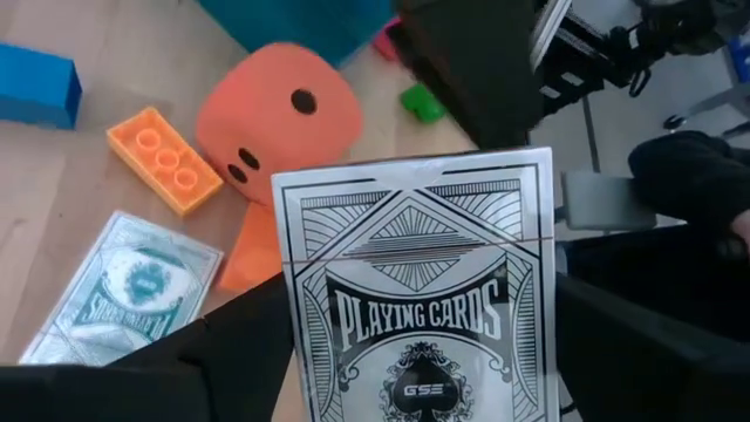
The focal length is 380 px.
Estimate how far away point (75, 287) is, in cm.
19.9
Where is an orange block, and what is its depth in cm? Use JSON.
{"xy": [164, 158], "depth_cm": 23.7}
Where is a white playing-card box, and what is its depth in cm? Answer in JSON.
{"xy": [417, 281], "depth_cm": 8.8}
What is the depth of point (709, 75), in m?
3.070
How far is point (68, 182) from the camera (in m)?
0.225
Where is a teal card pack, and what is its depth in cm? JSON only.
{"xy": [123, 292], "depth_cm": 20.8}
